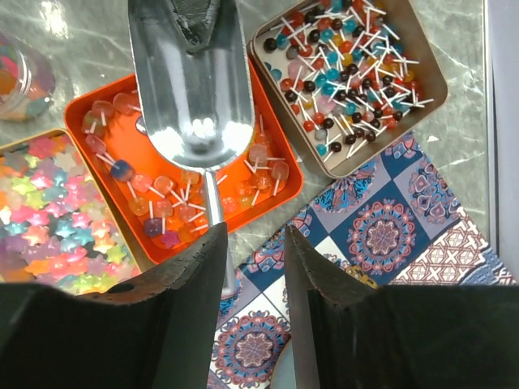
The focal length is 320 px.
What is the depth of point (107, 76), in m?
0.341
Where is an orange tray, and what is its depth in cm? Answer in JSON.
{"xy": [126, 145], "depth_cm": 35.1}
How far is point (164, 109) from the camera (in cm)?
16.6
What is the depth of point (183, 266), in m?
0.093
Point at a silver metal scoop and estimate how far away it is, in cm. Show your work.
Location: (195, 96)
Edges: (144, 116), (251, 100)
Span in the image = sqrt((251 - 144)^2 + (116 - 100)^2) = 108 px
Real span: about 5.7 cm
Depth = focal length * real span / span in the image = 320 * 5.7 / 108 = 16.9 cm
